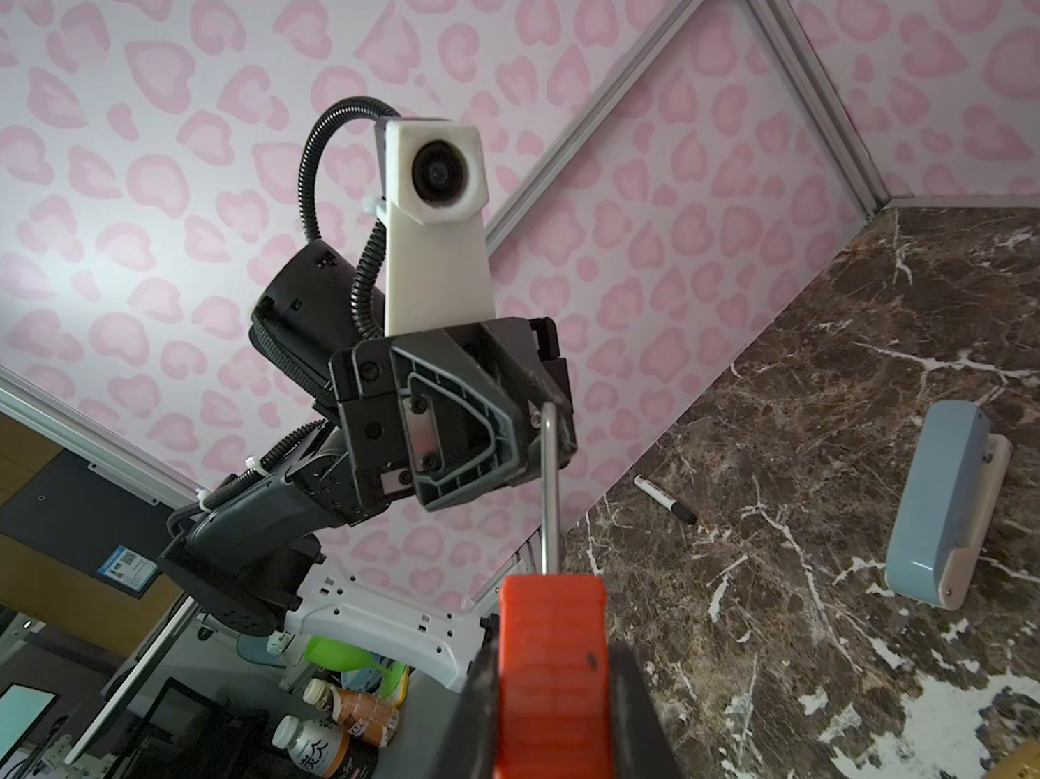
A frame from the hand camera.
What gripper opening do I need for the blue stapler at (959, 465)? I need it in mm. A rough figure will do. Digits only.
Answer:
68
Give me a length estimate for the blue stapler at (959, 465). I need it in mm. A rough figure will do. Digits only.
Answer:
146
